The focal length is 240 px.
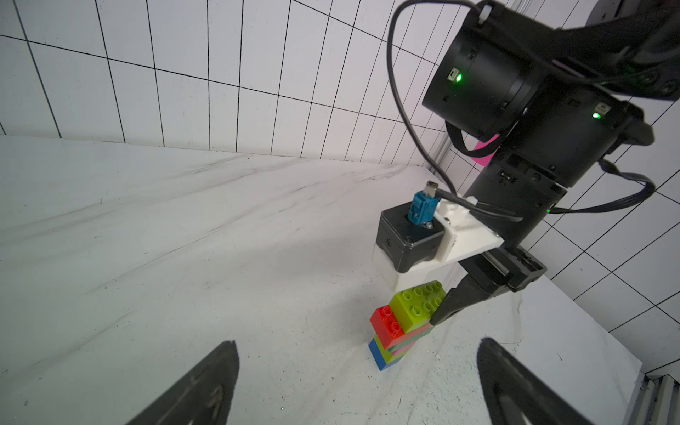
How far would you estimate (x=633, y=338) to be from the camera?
1.669 ft

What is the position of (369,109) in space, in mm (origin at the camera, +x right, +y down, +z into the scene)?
(47, -262, 644)

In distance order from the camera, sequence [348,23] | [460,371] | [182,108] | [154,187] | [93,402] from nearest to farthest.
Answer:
[93,402], [460,371], [154,187], [182,108], [348,23]

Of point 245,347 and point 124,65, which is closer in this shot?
point 245,347

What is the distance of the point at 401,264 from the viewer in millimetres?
139

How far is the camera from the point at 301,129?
1.936 feet

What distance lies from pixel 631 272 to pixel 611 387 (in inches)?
9.66

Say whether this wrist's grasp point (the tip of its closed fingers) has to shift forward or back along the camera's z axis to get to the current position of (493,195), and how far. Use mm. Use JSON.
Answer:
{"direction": "forward", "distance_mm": 91}

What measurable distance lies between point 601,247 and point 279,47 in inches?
31.64

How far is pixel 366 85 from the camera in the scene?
59.8 cm

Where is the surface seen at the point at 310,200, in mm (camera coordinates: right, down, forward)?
(-82, -24, 478)

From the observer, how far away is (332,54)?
51.6cm

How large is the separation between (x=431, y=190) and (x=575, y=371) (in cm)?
49.5

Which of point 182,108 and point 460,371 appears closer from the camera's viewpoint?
point 460,371

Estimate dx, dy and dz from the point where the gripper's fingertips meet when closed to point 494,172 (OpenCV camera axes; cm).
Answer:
(11.1, -8.0, 9.2)

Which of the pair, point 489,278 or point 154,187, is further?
point 154,187

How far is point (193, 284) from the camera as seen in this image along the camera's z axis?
28.1 cm

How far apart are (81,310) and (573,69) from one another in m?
0.437

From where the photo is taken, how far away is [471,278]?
0.614ft

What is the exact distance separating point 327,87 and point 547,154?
1.630ft

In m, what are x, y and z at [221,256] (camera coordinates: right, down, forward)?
(-0.176, 0.055, 0.321)

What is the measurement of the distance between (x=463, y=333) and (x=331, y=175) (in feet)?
1.310

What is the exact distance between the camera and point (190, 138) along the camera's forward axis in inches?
19.26

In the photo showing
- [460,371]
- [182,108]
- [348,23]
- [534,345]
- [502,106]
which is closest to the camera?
[502,106]

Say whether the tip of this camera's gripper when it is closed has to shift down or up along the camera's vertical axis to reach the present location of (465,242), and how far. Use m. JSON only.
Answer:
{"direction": "up", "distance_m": 0.032}

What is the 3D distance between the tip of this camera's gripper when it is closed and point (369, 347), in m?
0.234

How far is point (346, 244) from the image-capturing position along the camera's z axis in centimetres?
42.3
